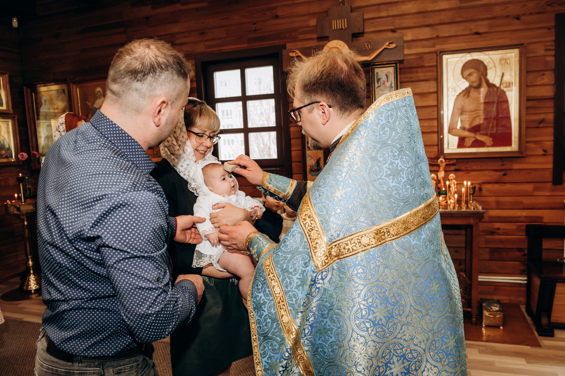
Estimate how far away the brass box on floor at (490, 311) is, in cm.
334.4
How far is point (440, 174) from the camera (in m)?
3.629
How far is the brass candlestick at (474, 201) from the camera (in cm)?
350.6
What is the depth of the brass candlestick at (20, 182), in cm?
461.7
